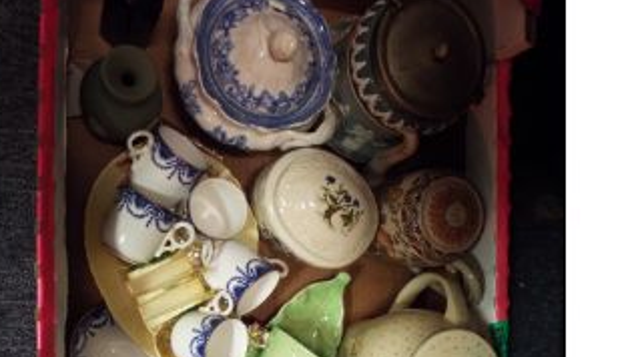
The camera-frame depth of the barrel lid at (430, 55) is 70.1 centimeters.
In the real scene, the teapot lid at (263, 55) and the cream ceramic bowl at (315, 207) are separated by 13.3 centimeters, point to point.
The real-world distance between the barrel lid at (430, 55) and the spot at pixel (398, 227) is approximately 15.0 centimeters.
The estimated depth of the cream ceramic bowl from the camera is 73.8 centimeters.
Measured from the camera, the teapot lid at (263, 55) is 71.7 centimeters away.
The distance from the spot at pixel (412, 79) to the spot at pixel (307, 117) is 9.4 centimeters.
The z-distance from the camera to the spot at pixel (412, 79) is 70.1 centimeters.
